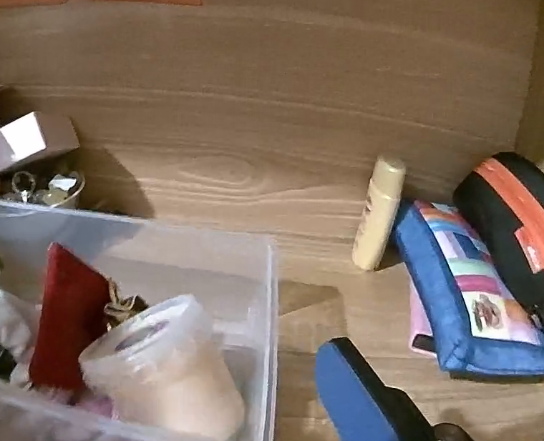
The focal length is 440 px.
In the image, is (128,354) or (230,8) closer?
(128,354)

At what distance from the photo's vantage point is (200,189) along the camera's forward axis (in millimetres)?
418

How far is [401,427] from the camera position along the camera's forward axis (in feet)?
0.26

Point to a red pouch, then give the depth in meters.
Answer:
(70, 322), 0.202 meters

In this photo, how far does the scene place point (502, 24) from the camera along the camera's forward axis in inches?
13.61

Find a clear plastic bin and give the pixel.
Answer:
[249, 437]

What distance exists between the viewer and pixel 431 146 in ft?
1.32

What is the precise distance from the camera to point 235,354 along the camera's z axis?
0.29 meters

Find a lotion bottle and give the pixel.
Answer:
[381,211]

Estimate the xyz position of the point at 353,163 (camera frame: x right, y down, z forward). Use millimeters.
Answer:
(78, -53, 411)

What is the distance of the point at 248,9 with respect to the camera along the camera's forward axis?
0.34 meters

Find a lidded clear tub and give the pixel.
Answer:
(163, 372)

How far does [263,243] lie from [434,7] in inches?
10.21

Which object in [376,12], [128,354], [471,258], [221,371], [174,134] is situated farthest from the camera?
[174,134]

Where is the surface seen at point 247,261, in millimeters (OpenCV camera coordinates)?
(-17, 28, 299)

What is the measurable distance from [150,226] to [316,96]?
191 mm

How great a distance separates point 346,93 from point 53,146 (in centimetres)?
25.6

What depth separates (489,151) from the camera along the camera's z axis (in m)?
0.41

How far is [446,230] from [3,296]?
0.33 m

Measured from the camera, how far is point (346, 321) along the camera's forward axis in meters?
0.34

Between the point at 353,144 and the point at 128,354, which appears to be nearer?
the point at 128,354
